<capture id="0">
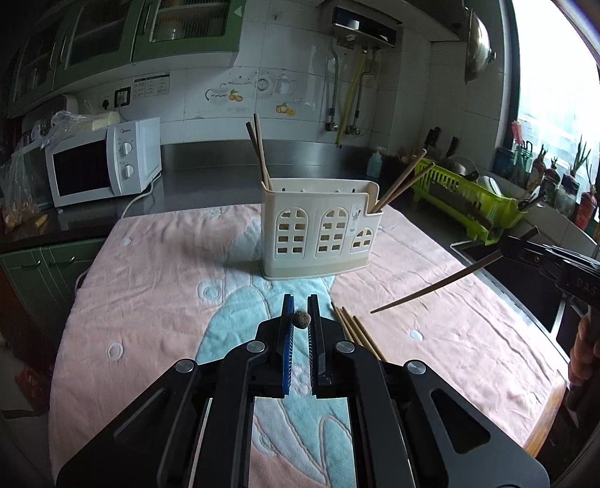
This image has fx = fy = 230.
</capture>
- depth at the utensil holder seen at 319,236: 33.7 cm
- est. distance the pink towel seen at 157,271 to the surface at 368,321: 34.3 cm
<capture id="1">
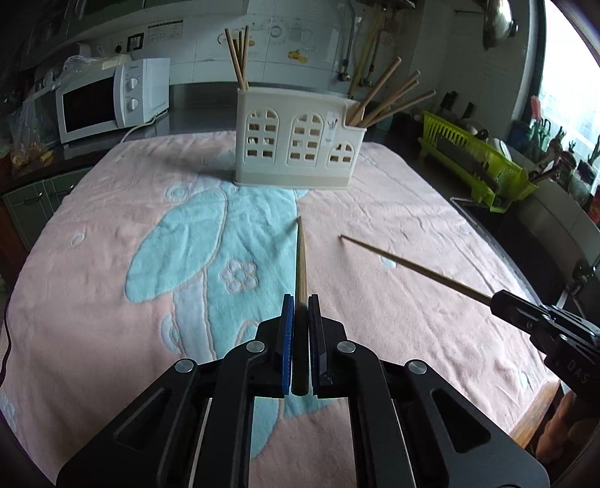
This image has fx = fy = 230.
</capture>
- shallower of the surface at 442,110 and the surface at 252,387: the surface at 252,387
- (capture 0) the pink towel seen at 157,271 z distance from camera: 33.2 cm
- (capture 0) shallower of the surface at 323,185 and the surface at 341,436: the surface at 341,436
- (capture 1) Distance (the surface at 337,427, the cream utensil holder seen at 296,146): 32.8 cm
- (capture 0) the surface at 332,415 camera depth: 18.7 cm
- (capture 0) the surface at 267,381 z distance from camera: 6.0 cm
